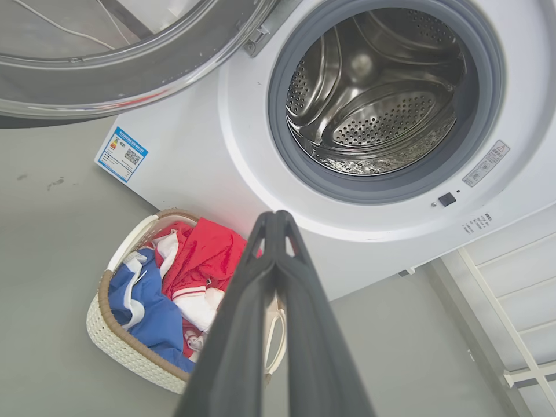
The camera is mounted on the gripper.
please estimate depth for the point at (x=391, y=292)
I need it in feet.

roughly 4.1 feet

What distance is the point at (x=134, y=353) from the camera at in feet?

roughly 1.2 feet

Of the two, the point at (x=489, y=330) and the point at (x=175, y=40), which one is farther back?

the point at (x=489, y=330)

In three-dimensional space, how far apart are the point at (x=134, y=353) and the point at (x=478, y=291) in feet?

roughly 6.8 feet

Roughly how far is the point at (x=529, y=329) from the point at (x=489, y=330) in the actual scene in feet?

roughly 0.7 feet

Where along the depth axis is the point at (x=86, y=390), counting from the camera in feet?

roughly 1.4 feet

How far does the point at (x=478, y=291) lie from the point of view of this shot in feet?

roughly 5.8 feet

